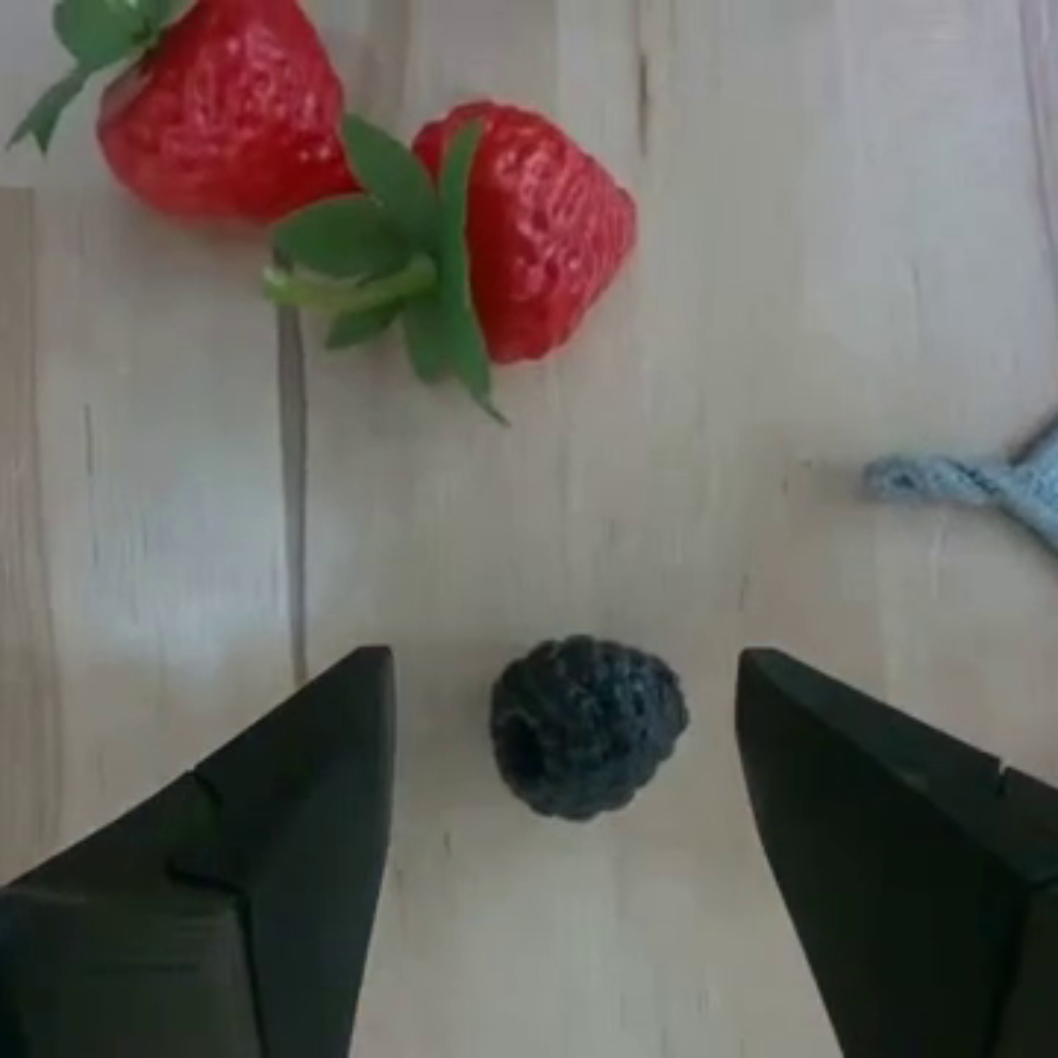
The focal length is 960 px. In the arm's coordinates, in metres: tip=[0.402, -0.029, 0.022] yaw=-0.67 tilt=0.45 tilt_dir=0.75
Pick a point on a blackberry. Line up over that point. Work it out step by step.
Blackberry: at (586, 724)
Where the gripper would land: (576, 680)
Gap right in the picture ≈ 0.001 m
Gap up in the picture ≈ -0.006 m
Picture right, in the arm's axes = (cos(yaw), sin(yaw)) = (cos(-0.67), sin(-0.67)) = (0.784, -0.621)
Picture up, in the arm's axes = (-sin(yaw), cos(yaw)) = (0.621, 0.784)
Move = gap right × picture right + gap up × picture up = 0.001 × (0.784, -0.621) + (-0.006) × (0.621, 0.784) = (-0.003, -0.005) m
New position = tip + move = (0.402, -0.029) + (-0.003, -0.005) = (0.399, -0.034) m
Length of the move = √((-0.003)² + (-0.005)²) = 0.006 m
Lined up before moving (within 0.02 m)? 0.006 < 0.02, so yes
